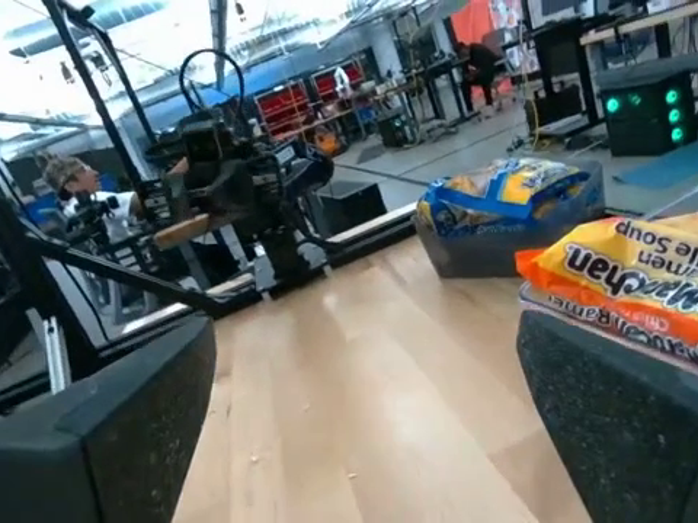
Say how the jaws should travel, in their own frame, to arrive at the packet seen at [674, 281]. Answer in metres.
0.145m right, 0.025m down, 0.095m forward.

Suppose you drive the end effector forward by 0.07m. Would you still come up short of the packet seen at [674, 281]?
Yes.

